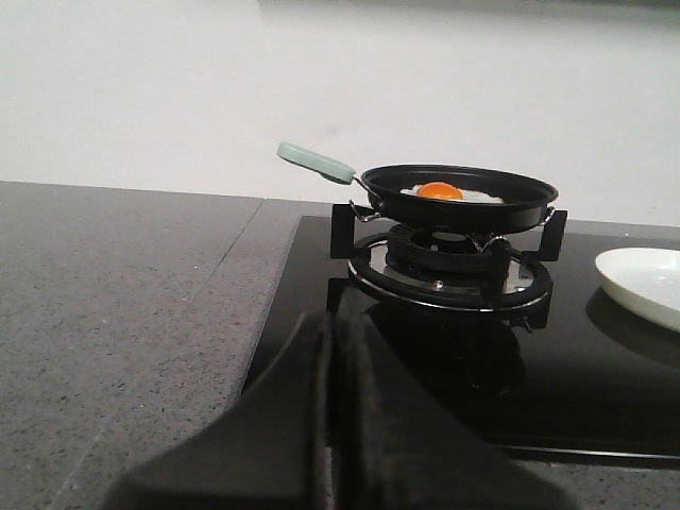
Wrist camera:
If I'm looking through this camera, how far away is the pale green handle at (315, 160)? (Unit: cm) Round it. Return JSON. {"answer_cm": 40}
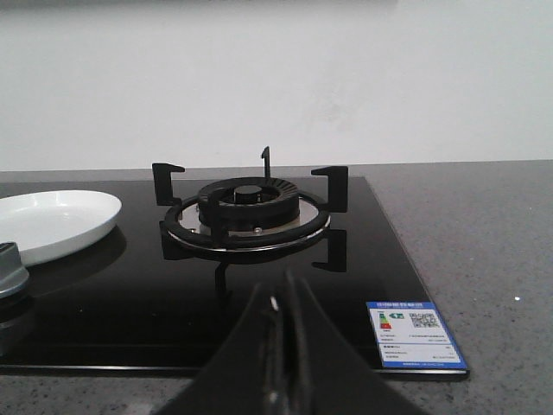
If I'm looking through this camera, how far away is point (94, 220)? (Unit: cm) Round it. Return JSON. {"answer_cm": 47}
